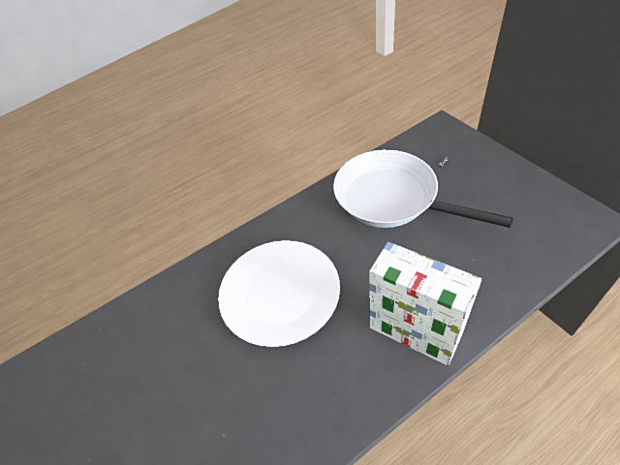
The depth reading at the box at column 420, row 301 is 26.4 inches.
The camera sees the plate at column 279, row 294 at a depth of 35.6 inches.
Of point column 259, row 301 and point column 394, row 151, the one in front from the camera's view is point column 259, row 301.
